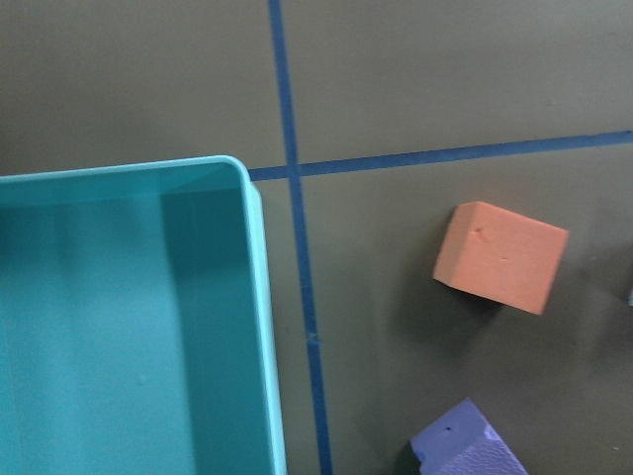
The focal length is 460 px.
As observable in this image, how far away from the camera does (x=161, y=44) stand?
333 millimetres

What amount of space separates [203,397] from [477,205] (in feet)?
0.801

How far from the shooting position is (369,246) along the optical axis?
1.125 feet

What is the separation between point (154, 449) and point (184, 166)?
0.226m

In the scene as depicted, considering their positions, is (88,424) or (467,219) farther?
(88,424)

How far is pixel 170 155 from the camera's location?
33.9 centimetres

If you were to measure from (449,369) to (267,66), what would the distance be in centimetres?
26.3

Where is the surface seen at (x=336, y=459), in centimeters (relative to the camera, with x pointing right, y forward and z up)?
(1.5, 35.7, -17.0)

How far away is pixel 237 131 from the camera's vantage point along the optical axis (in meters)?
0.337

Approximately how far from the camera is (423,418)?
0.353m

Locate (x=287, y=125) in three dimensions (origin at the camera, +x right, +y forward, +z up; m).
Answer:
(-0.022, 0.337, 0.084)

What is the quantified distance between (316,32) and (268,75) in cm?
4.6

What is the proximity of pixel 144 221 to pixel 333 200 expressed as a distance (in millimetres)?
141

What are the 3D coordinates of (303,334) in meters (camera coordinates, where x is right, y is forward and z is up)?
(-0.010, 0.349, -0.072)

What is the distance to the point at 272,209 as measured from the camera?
13.42 inches

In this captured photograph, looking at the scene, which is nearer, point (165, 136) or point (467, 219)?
point (467, 219)

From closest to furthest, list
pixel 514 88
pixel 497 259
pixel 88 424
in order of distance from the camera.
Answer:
pixel 497 259, pixel 514 88, pixel 88 424

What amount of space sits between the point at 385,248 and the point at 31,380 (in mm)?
291

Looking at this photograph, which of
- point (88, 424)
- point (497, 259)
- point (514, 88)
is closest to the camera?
point (497, 259)

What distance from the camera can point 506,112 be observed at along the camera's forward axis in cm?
33.4

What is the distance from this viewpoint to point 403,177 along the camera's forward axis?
0.339 metres

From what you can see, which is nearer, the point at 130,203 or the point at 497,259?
the point at 497,259

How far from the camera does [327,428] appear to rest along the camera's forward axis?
35.5 centimetres
